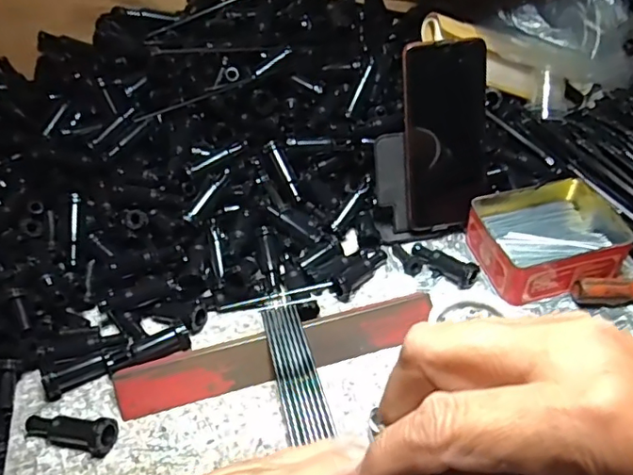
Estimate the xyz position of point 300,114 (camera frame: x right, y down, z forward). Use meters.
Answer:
(-0.014, -0.123, 0.580)

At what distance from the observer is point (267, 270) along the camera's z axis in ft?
1.690

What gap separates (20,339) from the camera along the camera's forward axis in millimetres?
468

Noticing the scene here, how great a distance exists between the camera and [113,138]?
57.9 cm

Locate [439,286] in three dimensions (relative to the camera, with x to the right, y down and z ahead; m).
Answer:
(0.117, 0.047, 0.517)

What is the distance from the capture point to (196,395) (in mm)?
437

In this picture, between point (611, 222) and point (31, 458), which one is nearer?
point (31, 458)

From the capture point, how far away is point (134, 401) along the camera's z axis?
0.435 metres

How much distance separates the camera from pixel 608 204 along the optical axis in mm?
510

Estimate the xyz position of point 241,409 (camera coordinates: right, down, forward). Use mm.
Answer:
(-58, 135, 432)

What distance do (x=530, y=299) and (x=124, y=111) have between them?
0.435m

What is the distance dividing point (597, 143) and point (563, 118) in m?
0.077

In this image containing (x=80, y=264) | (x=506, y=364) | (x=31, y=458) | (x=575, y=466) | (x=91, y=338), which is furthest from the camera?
(x=80, y=264)

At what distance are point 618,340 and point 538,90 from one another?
57.7 cm

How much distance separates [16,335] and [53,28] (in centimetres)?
37.7

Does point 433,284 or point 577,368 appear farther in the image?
point 433,284

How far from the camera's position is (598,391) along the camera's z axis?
0.127 metres

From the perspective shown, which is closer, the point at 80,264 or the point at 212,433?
the point at 212,433

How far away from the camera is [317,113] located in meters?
0.585

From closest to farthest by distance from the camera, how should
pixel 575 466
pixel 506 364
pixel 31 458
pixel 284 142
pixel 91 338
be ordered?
pixel 575 466
pixel 506 364
pixel 31 458
pixel 91 338
pixel 284 142

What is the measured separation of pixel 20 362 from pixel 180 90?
0.308m

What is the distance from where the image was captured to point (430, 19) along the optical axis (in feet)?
2.117

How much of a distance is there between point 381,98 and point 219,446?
15.12 inches
